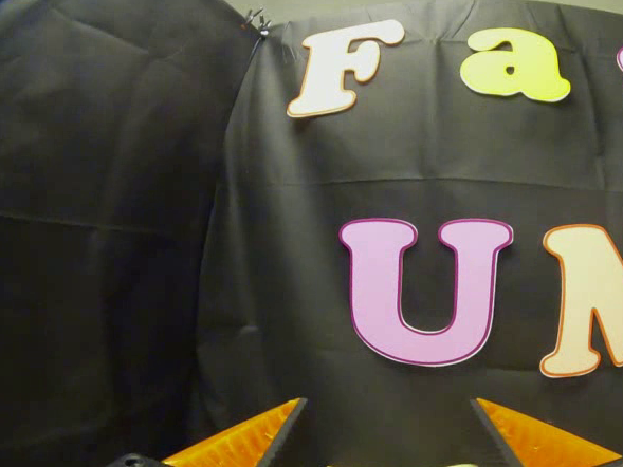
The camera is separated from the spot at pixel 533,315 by 42cm.
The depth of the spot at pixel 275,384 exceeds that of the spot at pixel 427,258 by 13cm.
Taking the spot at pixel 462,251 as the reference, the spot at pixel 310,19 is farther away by 27cm.
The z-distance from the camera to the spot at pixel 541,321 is 41cm.
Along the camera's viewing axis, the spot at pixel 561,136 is 44cm out.
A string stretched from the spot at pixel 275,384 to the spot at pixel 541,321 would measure 54cm.
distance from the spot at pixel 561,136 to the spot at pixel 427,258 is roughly 35cm
